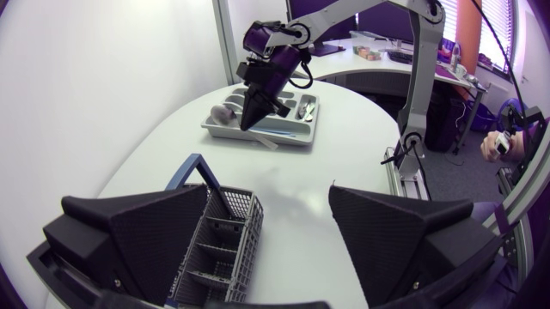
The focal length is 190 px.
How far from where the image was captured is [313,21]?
32.9 cm

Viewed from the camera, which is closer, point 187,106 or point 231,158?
point 231,158

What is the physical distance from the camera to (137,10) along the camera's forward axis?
0.542 metres

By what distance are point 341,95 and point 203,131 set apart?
58.6 cm

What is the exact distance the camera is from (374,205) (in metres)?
0.062

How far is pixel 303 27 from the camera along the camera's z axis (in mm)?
334

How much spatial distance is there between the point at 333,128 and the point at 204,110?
54.1 cm

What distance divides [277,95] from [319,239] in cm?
30.4

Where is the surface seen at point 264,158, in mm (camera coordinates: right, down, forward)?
(-7, 52, 547)

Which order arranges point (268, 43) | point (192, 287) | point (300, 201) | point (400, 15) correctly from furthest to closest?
point (400, 15) → point (300, 201) → point (268, 43) → point (192, 287)

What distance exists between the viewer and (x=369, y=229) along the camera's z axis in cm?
6.4

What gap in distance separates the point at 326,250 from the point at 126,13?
3.295ft

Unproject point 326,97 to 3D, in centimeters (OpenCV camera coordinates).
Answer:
(25.4, -18.0, 78.3)

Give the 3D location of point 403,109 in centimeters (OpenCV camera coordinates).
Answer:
(30.4, -6.8, 35.3)

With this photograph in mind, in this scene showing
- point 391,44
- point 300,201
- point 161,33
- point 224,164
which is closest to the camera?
point 300,201

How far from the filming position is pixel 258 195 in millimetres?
452

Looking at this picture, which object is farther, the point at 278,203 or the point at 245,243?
the point at 278,203

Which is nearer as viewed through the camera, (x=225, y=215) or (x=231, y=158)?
(x=225, y=215)

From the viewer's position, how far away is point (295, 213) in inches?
15.85

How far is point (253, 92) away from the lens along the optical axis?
38.7cm

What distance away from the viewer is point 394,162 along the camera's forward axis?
412 mm

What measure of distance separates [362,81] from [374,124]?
5.707 feet

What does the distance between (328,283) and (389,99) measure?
7.747ft
